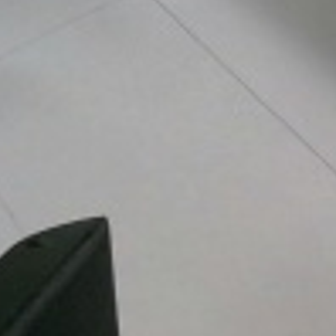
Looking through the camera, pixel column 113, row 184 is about 0.25 m away.
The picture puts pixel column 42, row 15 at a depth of 0.32 m.
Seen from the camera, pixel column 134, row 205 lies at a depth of 0.25 m.
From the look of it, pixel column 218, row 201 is 0.24 m from the camera.
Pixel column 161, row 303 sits 0.22 m from the camera.
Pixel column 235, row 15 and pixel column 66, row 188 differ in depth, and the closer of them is pixel column 66, row 188.
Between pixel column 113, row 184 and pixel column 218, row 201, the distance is 0.04 m.
